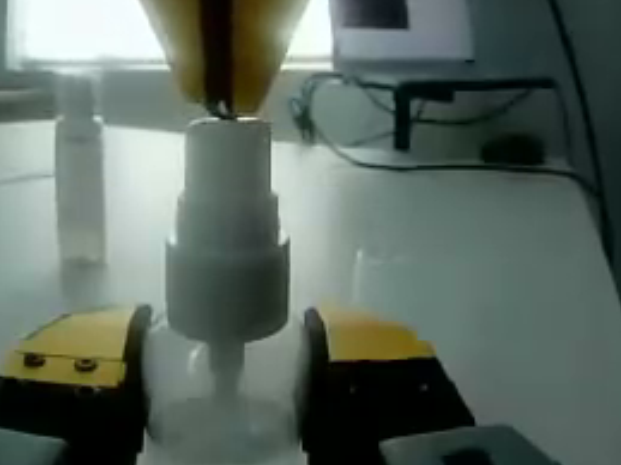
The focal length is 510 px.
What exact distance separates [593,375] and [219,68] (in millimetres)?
191

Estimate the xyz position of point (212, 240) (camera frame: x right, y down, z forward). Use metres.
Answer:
(-0.016, 0.002, 0.084)

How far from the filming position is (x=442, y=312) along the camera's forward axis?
25.8 cm

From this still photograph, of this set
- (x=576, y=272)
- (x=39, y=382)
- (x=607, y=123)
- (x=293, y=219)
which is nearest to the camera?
(x=39, y=382)

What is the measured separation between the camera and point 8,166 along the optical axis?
568 millimetres

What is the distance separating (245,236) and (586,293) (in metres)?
0.25

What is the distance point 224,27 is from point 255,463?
0.267 ft

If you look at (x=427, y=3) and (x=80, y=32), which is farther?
(x=80, y=32)

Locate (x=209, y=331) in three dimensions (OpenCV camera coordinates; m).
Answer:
(-0.016, 0.017, 0.084)

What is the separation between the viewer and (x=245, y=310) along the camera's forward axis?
8.6cm

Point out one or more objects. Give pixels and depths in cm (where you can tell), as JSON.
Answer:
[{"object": "slim clear cover", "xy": [80, 171]}, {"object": "monitor", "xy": [399, 10], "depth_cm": 95.7}]

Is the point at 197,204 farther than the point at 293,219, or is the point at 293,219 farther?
the point at 293,219

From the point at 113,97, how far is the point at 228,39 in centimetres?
179.1

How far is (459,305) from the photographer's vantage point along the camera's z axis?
265 millimetres

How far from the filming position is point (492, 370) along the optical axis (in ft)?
0.66

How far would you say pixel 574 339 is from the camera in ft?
0.70

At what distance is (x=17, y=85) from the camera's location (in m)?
1.93

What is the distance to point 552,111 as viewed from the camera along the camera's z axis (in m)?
0.98
